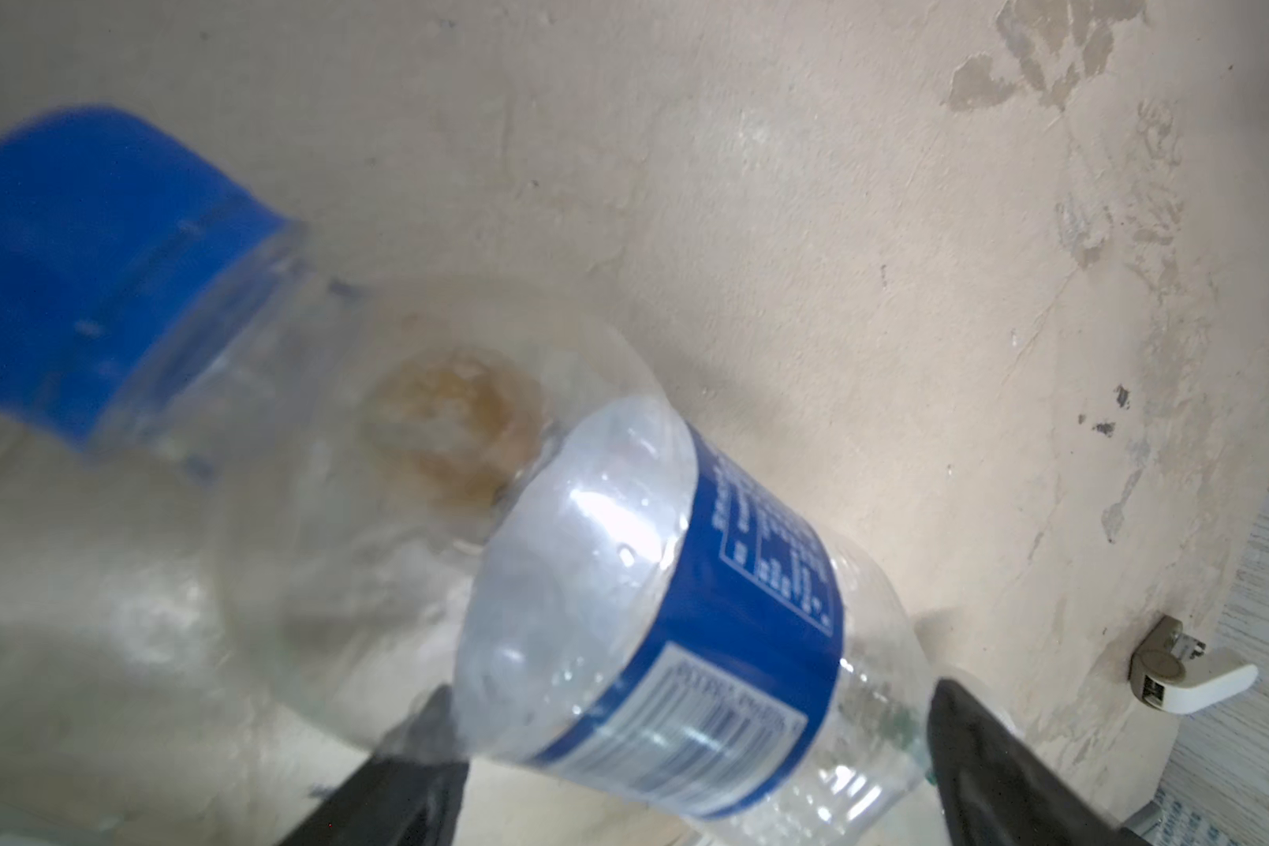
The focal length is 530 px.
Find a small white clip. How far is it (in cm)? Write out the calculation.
Pixel: (1192, 677)
Opposite edges: (1167, 712), (1206, 645)
Size in the image = sqrt((1206 - 1167)^2 + (712 - 645)^2) = 78 px
True size: about 5.4 cm
Depth = focal length * true size / size in the image = 530 * 5.4 / 78 = 36.7 cm
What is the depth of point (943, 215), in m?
0.164
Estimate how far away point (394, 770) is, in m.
0.073
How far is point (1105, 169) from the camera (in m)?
0.207
